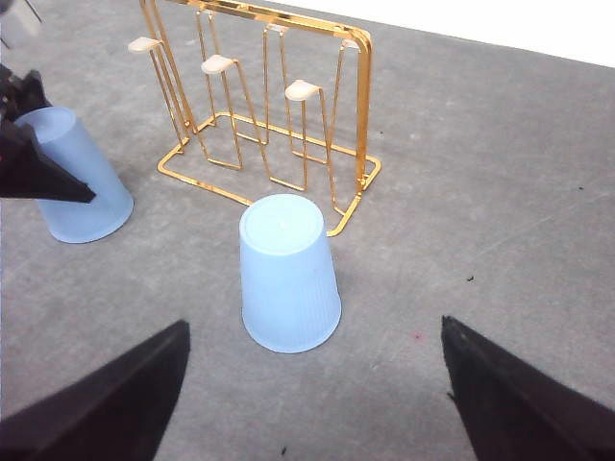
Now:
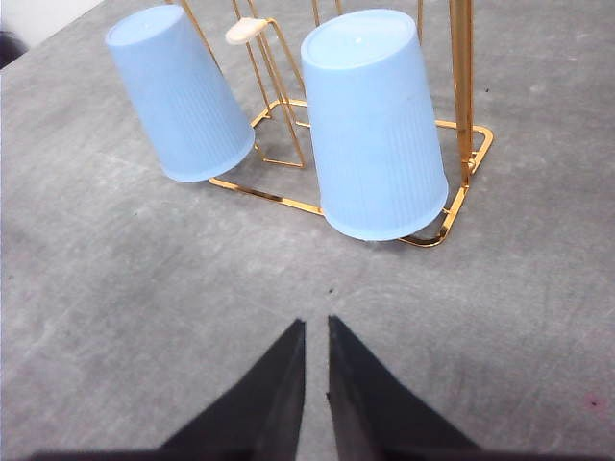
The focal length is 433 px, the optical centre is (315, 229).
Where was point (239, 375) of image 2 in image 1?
[181, 315]
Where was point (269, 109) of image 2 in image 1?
[214, 118]
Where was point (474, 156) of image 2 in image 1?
[366, 177]
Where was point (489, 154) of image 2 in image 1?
[377, 177]
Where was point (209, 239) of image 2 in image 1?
[157, 216]
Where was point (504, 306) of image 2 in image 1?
[372, 278]
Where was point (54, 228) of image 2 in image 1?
hidden
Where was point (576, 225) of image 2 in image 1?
[424, 231]
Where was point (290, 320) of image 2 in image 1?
[223, 279]
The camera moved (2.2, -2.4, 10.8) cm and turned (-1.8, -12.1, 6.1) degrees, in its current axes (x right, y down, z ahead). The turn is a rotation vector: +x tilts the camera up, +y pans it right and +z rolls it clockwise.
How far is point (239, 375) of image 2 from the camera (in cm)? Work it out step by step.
Same point in image 1: (181, 315)
Lens distortion: small
With the camera's turn undone = (181, 315) rotated by (1.8, 12.1, -6.1) degrees = (285, 306)
Disparity in y = 306 − 375 = -69 px
Pixels from centre = 306 − 229 = 77 px
Depth = (focal length × move down − pixels from centre × move ahead) / disparity = (433 × (-2.4) − 77 × 10.8) / (-69) = (-1039.2 − 831.6) / (-69) = -1870.8 / (-69) = 27.1 cm
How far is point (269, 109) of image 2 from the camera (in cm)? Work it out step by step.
Same point in image 1: (214, 118)
Lens distortion: small
With the camera's turn undone = (214, 118) rotated by (1.8, 12.1, -6.1) degrees = (295, 113)
Disparity in x = 295 − 269 = 26 px
Pixels from centre = 295 − 315 = -20 px
Depth = (focal length × move right − pixels from centre × move ahead) / disparity = (433 × 2.2 − (-20) × 10.8) / 26 = (952.6 − (-216)) / 26 = 1168.6 / 26 = 44.9 cm
